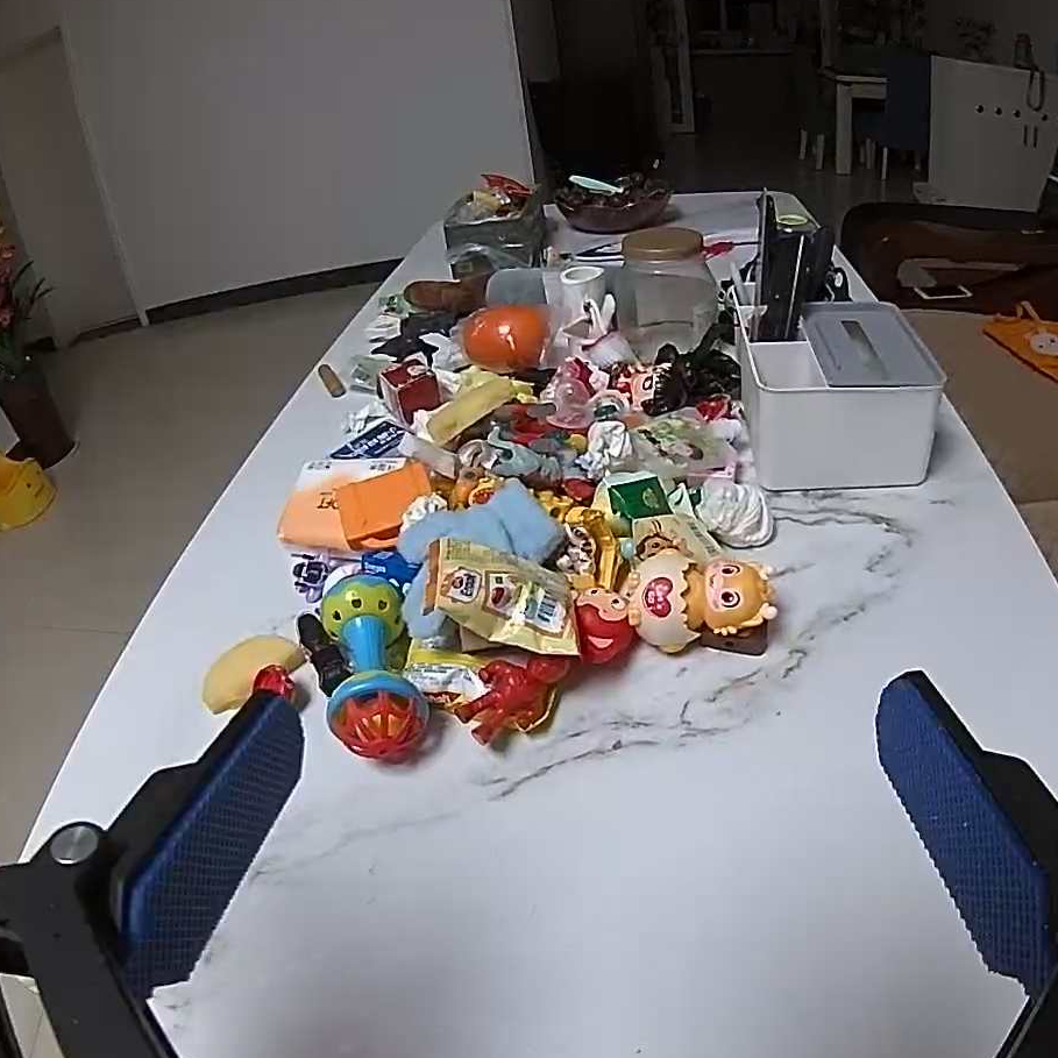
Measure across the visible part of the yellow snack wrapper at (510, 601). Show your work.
Physical size ~ 9.7 cm
Edges: (426, 572), (575, 625)
Size in pixels = sqrt((575 - 426)**2 + (625 - 572)**2) = 158 px
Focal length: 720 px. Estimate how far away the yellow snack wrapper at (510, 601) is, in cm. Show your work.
Depth = focal length * physical size / size in pixels = 720 * 9.7 / 158 = 44.2 cm
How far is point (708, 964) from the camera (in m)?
0.308
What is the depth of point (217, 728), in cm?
45.7
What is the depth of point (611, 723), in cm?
44.2
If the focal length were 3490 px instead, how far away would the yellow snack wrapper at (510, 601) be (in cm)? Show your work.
Depth = focal length * physical size / size in pixels = 3490 * 9.7 / 158 = 214.3 cm
